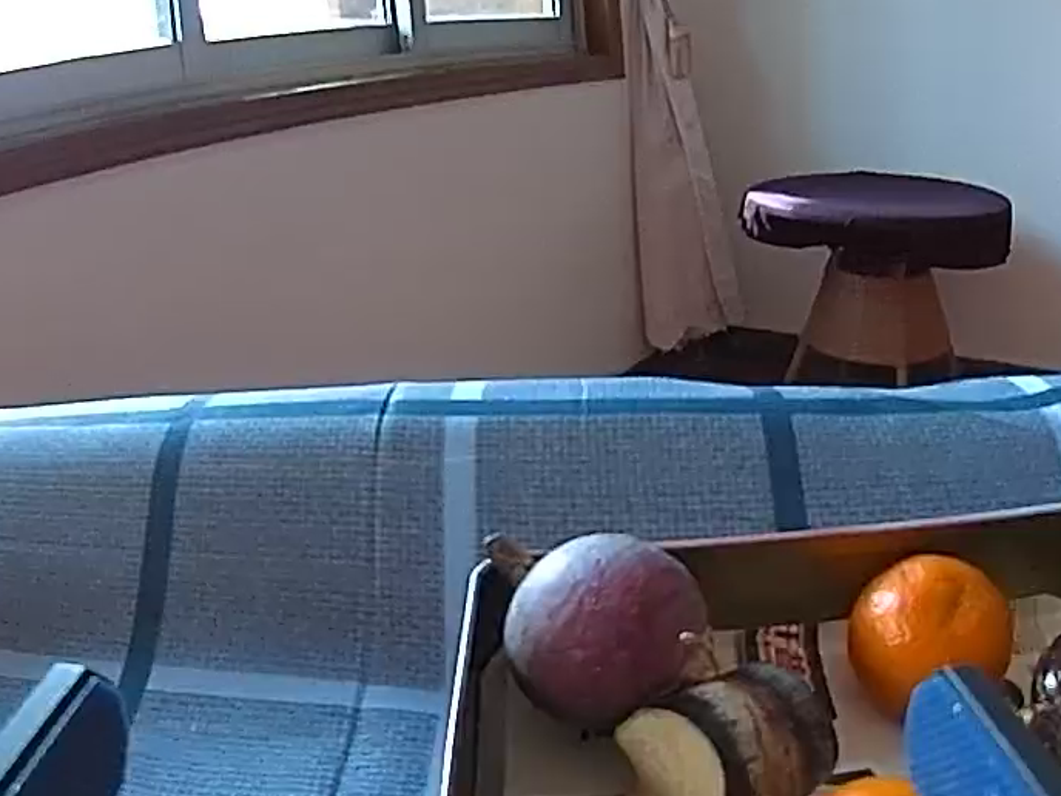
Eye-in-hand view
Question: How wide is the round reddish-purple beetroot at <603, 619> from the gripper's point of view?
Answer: 0.05m

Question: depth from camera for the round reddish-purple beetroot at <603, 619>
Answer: It's roughly 0.21m from the lens.

